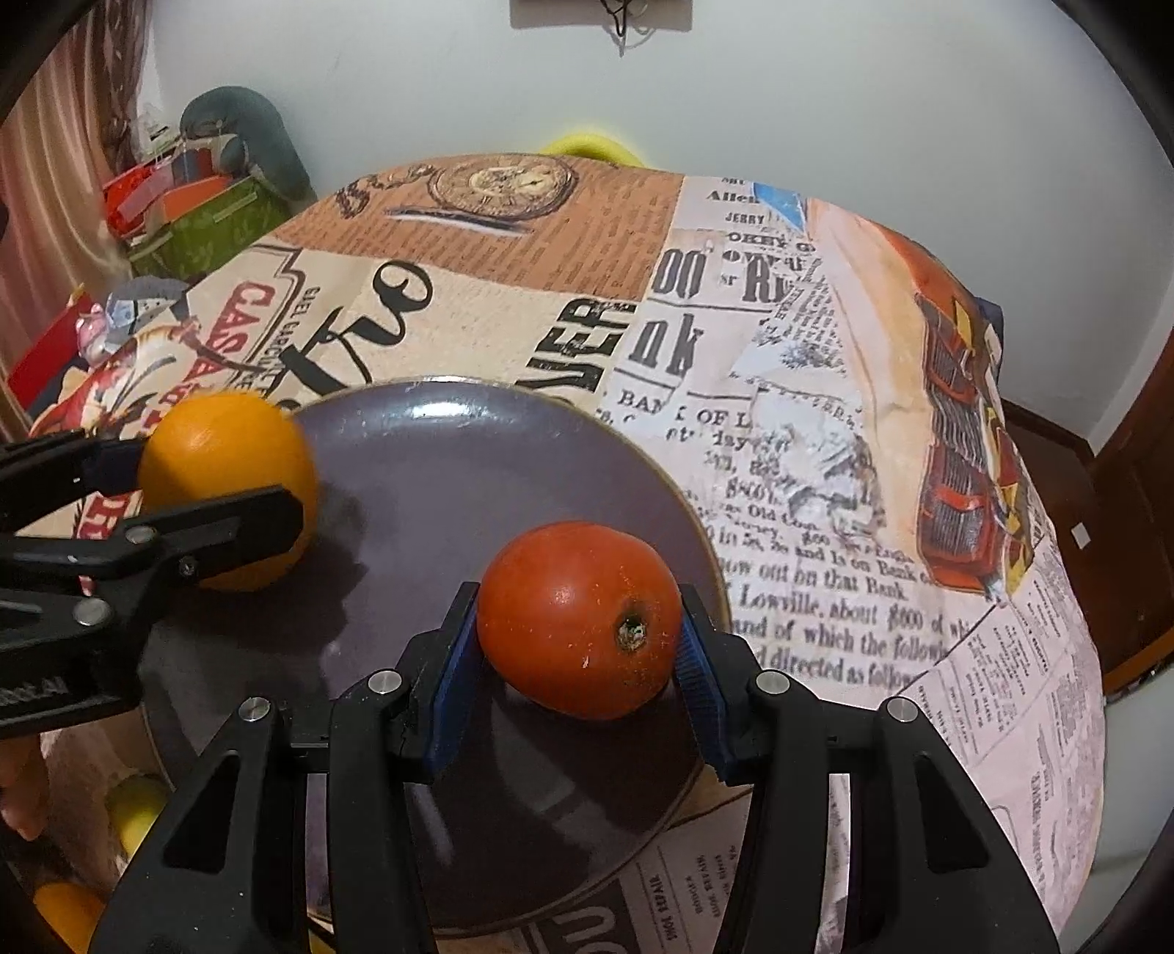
Q: Determine whether the tomato @ (580, 617) is narrower than 1.3 inches.
A: no
Q: Give the depth of the tomato @ (580, 617) relative to the camera. (Unit: inches) Digits only.
A: 3.4
Q: What's the z-distance of the dark round plate @ (456, 456) from the camera? (Unit: inches) Digits only.
A: 6.6
